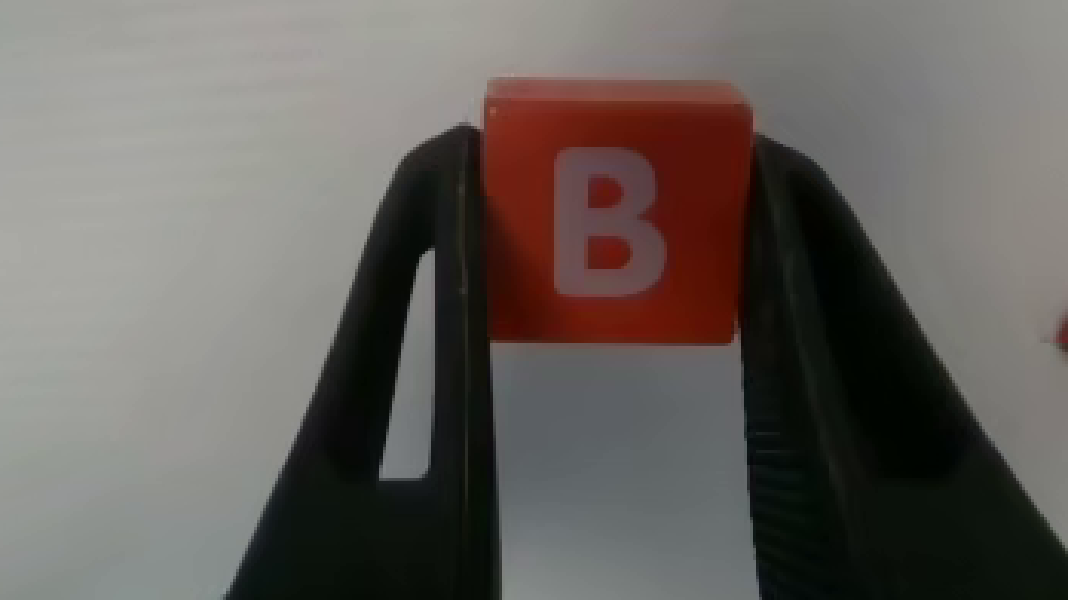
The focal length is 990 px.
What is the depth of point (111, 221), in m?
0.178
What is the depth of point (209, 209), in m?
0.176
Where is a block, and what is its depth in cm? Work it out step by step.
Location: (613, 151)
Edge pixels: (488, 211), (745, 211)
Span in the image = 745 - 488 = 257 px
Actual span: about 2.8 cm
Distance = focal length * actual span / span in the image = 990 * 2.8 / 257 = 10.8 cm
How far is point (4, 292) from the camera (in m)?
0.184
